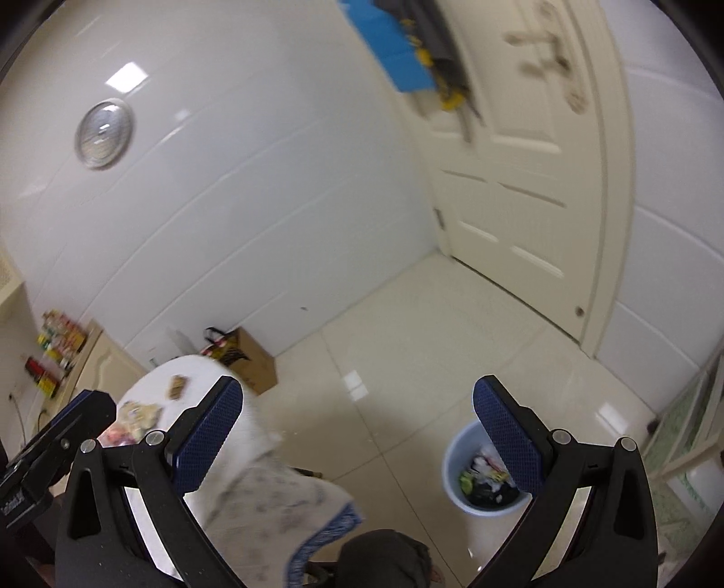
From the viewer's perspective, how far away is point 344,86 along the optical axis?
2.876ft

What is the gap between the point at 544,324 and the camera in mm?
868

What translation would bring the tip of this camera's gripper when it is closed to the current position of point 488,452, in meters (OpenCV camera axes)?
(0.348, 0.372, 0.460)

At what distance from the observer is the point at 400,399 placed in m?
0.94

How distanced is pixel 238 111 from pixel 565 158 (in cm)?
104.8

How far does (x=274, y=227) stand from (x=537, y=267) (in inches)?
39.44

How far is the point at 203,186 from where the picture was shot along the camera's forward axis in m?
0.88

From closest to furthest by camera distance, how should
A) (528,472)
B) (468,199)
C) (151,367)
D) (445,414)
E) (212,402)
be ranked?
(528,472), (212,402), (445,414), (468,199), (151,367)

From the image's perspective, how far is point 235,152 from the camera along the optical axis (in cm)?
87.2

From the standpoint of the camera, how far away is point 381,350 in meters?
1.13

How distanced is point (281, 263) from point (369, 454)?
835 mm

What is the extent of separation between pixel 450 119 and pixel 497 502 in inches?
43.56

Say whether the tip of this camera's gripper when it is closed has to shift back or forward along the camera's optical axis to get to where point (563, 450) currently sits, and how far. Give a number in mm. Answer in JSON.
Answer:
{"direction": "back", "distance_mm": 73}

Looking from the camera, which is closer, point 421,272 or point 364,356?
point 364,356

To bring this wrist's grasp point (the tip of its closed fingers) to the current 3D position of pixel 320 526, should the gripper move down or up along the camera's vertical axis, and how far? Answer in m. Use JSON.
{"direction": "down", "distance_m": 0.215}

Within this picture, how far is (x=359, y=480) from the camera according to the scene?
76.6 cm

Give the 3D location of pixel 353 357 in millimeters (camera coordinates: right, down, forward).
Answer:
(-7, 258, 1169)

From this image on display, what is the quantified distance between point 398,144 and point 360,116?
215 mm

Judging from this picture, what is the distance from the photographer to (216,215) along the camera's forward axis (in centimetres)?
95.9

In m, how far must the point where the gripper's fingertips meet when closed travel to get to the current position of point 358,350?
1.07

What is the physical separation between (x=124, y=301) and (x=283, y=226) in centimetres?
82.2

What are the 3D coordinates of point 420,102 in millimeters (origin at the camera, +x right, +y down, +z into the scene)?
(226, -678, 778)

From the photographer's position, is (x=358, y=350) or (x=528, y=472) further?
(x=358, y=350)

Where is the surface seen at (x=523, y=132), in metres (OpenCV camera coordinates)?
(0.422, -0.413, 0.515)

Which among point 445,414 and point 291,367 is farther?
point 291,367

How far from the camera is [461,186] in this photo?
0.93m

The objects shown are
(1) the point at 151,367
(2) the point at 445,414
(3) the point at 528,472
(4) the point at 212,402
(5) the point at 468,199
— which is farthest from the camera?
(1) the point at 151,367
